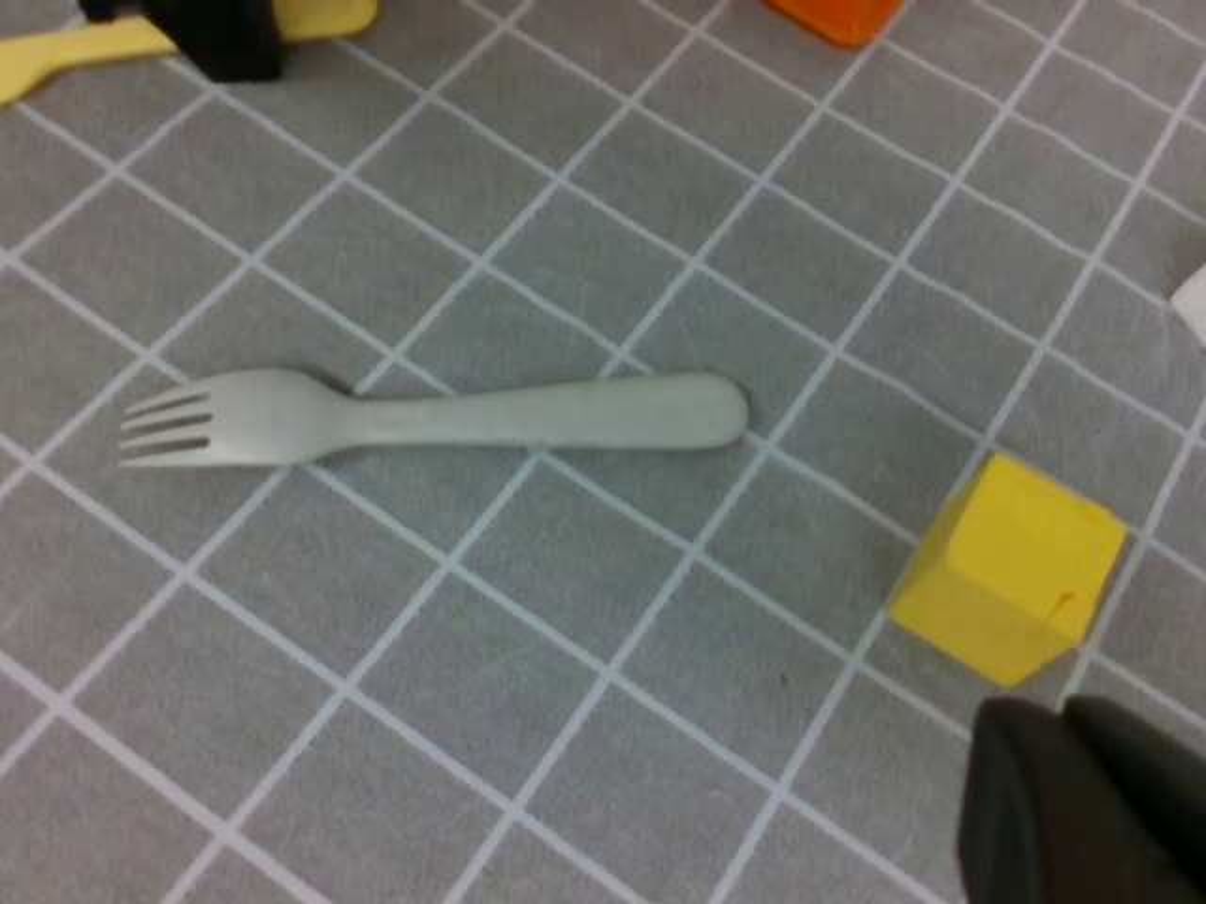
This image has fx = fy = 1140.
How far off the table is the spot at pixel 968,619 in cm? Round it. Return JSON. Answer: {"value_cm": 2}
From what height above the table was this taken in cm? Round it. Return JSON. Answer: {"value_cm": 26}
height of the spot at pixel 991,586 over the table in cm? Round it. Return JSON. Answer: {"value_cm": 4}
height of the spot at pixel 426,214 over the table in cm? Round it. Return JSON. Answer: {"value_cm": 0}
